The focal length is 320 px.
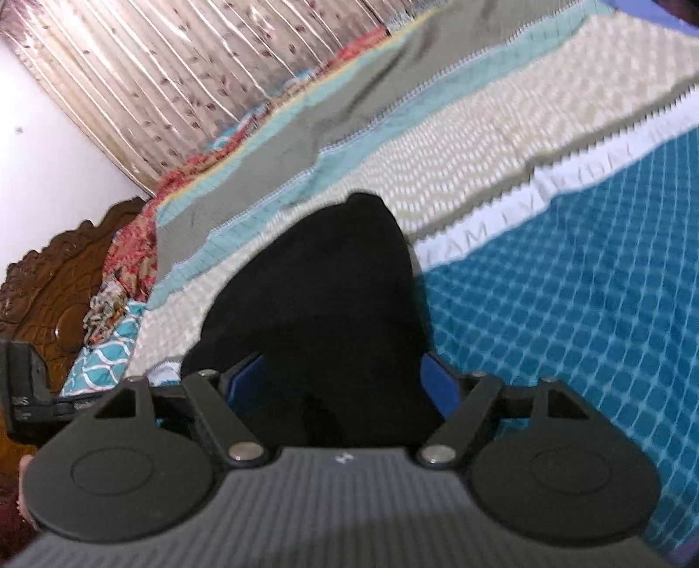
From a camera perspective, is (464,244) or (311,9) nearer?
(464,244)

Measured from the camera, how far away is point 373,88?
22.20 inches

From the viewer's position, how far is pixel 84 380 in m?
0.68

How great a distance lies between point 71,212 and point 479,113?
162.6 cm

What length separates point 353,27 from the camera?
1030 millimetres

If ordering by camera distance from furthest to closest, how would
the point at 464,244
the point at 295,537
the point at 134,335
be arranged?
the point at 134,335 > the point at 464,244 > the point at 295,537

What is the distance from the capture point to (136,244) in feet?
3.35

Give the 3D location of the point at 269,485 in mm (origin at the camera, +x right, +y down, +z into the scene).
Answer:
(-13, 36, 45)

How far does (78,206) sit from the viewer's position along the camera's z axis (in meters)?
1.11

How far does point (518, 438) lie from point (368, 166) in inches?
18.63

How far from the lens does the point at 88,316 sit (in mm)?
843

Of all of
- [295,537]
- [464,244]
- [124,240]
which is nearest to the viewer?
[295,537]

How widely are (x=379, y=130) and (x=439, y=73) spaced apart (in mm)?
156

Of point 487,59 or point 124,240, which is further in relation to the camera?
point 124,240

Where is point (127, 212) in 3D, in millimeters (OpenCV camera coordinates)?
(-1079, -320, 1312)

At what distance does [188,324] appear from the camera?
58.0 cm

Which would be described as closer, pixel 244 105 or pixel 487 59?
pixel 487 59

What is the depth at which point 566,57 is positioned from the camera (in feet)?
0.95

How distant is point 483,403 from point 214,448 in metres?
0.07

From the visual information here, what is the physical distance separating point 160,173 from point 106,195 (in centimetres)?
32.8

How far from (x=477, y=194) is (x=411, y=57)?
44.0cm

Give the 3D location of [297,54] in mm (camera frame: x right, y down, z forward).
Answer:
(-201, -938, 1119)

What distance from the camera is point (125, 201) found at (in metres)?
1.32
